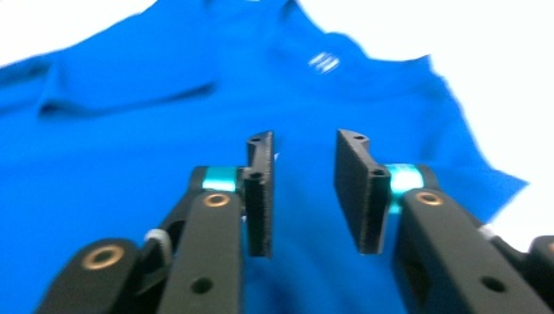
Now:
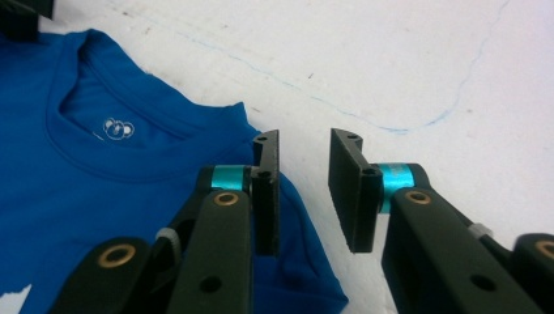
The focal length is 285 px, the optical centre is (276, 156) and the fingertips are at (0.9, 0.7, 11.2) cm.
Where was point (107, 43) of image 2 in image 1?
[300, 8]
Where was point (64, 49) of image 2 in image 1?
[270, 6]
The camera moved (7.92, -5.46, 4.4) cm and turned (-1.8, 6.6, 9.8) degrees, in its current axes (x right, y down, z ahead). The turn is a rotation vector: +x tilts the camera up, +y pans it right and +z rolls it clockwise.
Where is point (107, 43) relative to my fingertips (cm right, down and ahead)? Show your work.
In image 1: (300, 8)
Lens distortion: small
With the camera's turn undone = (300, 8) rotated by (1.8, -6.6, -9.8) degrees = (241, -3)
Parallax in x = 241 - 107 = 134 px
Pixels from centre = 241 - 276 = -35 px
Depth = (focal length * move right - pixels from centre * move ahead) / parallax = (285 * 7.92 - (-35) * 4.4) / 134 = (2257.2 - (-154)) / 134 = 2411.2 / 134 = 18.0 cm
Right of the camera = (x - centre x) * depth / focal length = (107 - 276) * 18.0 / 285 = -10.7 cm
Down from the camera = (y - centre y) * depth / focal length = (43 - 156) * 18.0 / 285 = -7.1 cm
From the fingertips = (right, down, depth) - fingertips = (-10.7, -7.1, 18.0) - (0.9, 0.7, 11.2) = (-11.6, -7.8, 6.8) cm
Between the fingers? no
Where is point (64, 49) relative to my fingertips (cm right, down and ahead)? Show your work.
In image 1: (270, 6)
Lens distortion: small
With the camera's turn undone = (270, 6) rotated by (1.8, -6.6, -9.8) degrees = (210, -2)
Parallax in x = 210 - 64 = 146 px
Pixels from centre = 210 - 276 = -66 px
Depth = (focal length * move right - pixels from centre * move ahead) / parallax = (285 * 7.92 - (-66) * 4.4) / 146 = (2257.2 - (-290.4)) / 146 = 2547.6 / 146 = 17.4 cm
Right of the camera ~ -13.1 cm
Down from the camera ~ -6.7 cm
From the fingertips = (right, down, depth) - fingertips = (-13.1, -6.7, 17.4) - (0.9, 0.7, 11.2) = (-14.0, -7.4, 6.2) cm
Between the fingers? no
